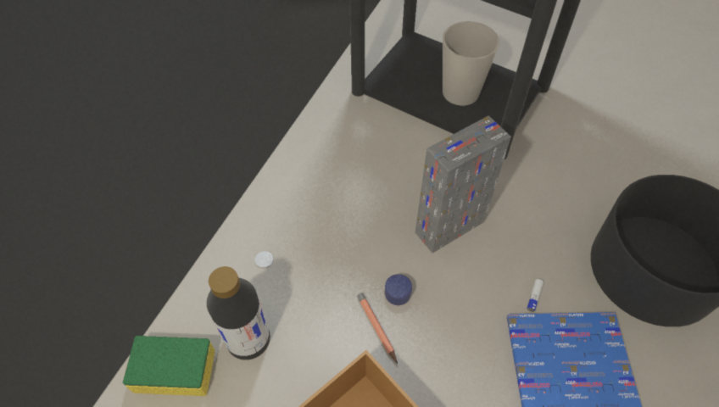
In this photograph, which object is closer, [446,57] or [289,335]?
[289,335]

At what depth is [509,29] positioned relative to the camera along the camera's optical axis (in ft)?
3.469

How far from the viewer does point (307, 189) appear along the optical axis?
33.74 inches

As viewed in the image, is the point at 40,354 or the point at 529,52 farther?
the point at 40,354

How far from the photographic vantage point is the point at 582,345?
0.711 metres

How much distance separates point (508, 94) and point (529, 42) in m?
0.244

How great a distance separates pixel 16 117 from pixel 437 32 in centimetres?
149.2

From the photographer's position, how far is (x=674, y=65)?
1.002m

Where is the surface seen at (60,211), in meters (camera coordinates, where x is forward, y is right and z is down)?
(1.677, -0.852, 0.023)

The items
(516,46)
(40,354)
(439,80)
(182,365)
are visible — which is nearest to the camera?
(182,365)

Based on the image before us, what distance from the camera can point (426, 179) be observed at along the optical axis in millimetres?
702

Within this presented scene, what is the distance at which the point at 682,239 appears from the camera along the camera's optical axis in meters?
0.802

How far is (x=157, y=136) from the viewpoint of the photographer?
1835 mm

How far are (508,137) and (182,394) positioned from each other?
0.480 m

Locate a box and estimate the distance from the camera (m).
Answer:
(459, 182), 0.684 m

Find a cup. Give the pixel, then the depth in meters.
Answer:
[465,69], 0.861 meters

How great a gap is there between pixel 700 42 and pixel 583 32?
0.661 ft

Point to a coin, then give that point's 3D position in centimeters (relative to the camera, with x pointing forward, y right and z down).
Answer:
[264, 259], at (78.9, -12.8, 7.6)

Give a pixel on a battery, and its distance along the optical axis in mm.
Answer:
(535, 295), 748 mm

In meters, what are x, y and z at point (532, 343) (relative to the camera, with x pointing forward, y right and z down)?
(0.713, 0.210, 0.170)

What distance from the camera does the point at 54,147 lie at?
181.1cm
